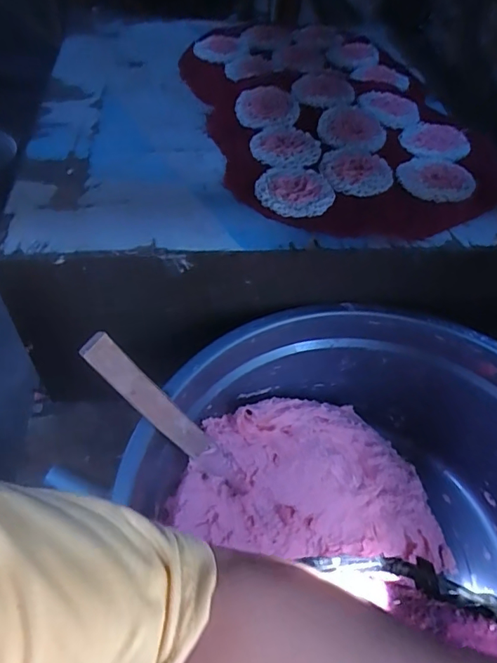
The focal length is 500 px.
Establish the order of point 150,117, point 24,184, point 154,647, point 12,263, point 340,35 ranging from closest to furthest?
point 154,647
point 12,263
point 24,184
point 150,117
point 340,35

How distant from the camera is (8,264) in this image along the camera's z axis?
43.7 centimetres

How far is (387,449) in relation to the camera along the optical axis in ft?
1.705

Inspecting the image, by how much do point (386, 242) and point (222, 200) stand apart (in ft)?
0.551

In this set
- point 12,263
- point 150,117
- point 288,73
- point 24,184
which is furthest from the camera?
point 288,73

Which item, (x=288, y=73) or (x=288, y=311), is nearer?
(x=288, y=311)

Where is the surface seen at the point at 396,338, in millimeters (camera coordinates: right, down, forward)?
(153, 7, 511)

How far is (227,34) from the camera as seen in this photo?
74.3 centimetres

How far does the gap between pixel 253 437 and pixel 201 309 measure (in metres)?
0.141

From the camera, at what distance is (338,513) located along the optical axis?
443 mm

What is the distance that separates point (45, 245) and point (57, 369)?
170 millimetres

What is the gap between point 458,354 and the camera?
498 millimetres

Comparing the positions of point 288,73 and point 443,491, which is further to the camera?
point 288,73

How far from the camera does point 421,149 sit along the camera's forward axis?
0.571 metres

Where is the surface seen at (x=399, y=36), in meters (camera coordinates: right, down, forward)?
(0.328, -0.638, 1.075)

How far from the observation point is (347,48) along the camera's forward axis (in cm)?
73.5

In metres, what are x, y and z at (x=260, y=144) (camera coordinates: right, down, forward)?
(0.014, -0.208, 0.551)

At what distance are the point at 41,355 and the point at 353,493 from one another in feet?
1.165

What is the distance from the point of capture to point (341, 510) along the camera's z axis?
44.6cm

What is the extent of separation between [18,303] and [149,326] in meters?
0.128

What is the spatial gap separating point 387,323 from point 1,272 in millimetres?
370

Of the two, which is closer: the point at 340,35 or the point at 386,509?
the point at 386,509

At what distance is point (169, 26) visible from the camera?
740 millimetres
